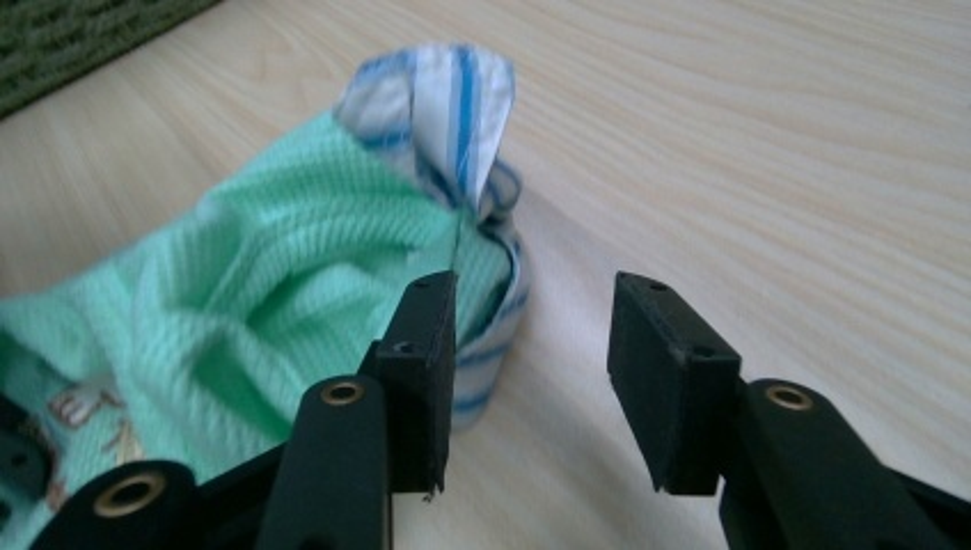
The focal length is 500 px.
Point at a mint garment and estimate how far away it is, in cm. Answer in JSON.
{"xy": [237, 287], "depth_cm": 12.4}
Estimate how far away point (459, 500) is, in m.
0.127
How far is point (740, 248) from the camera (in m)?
0.152
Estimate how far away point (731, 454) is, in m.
0.070
